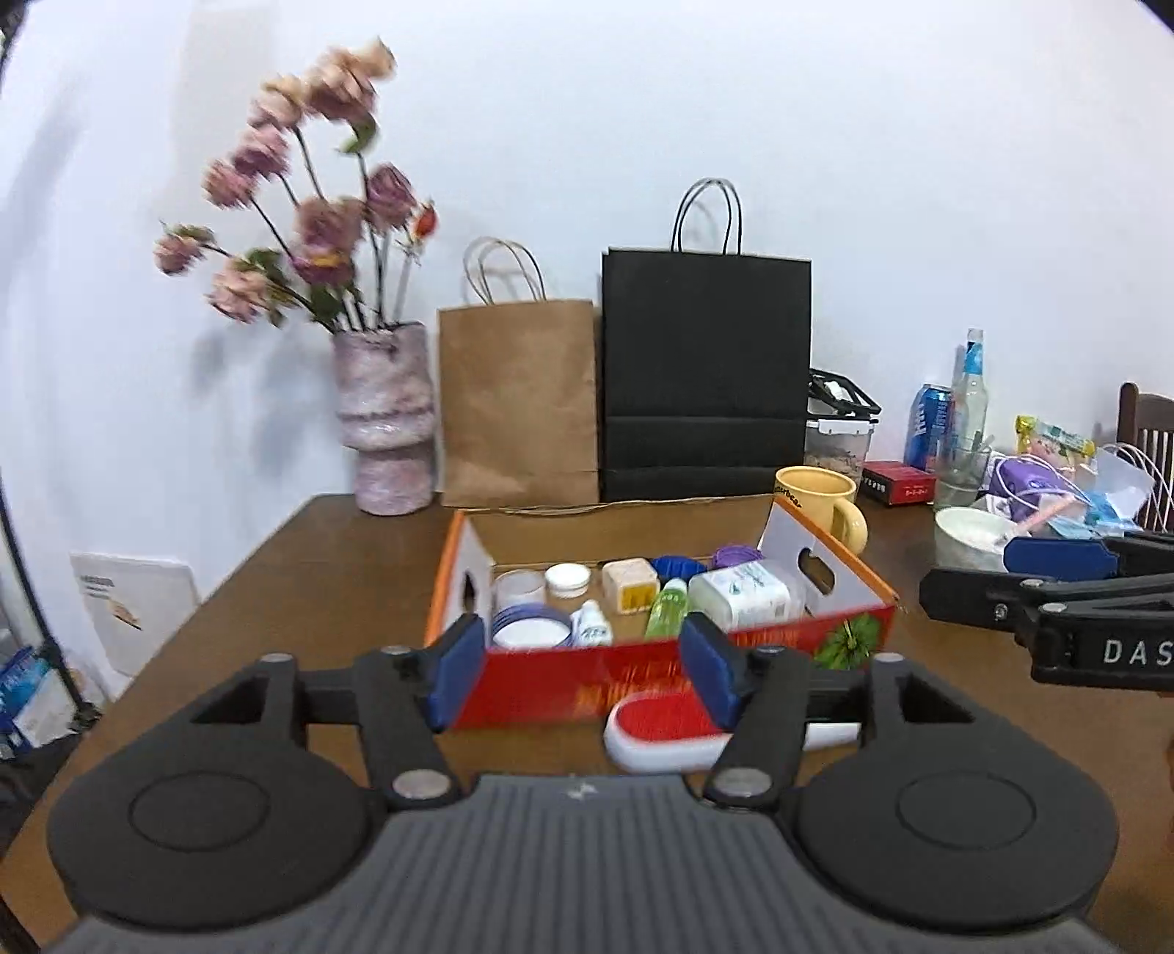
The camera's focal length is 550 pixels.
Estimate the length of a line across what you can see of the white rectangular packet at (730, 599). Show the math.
True size ≈ 8.8 cm
Edge pixels: (689, 608), (793, 587)
Size in pixels = sqrt((793 - 689)^2 + (608 - 587)^2) = 106 px
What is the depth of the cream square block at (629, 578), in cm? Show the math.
True size ≈ 4.9 cm
Edge pixels: (626, 559), (635, 612)
Size in pixels = sqrt((635 - 626)^2 + (612 - 559)^2) = 54 px
Depth = focal length * true size / size in pixels = 550 * 4.9 / 54 = 49.9 cm
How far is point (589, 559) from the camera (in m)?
0.547
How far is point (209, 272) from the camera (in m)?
0.659
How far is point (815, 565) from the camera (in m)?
0.463
